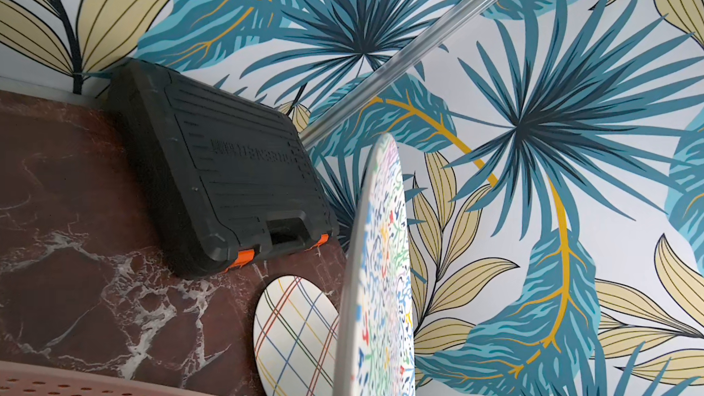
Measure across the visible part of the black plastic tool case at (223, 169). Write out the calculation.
Physical size ≈ 27.0 cm
Endpoints: (189, 78), (257, 259)
Size in the image = √((257 − 189)² + (259 − 78)²) = 193 px
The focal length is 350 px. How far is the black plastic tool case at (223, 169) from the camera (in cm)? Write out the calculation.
Distance = focal length × physical size ÷ size in the image = 350 × 27.0 ÷ 193 = 49.0 cm
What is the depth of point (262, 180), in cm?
55.5
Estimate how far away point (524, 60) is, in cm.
69.2
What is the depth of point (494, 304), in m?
0.756
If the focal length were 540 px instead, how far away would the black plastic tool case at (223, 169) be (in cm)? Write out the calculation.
Distance = focal length × physical size ÷ size in the image = 540 × 27.0 ÷ 193 = 75.5 cm
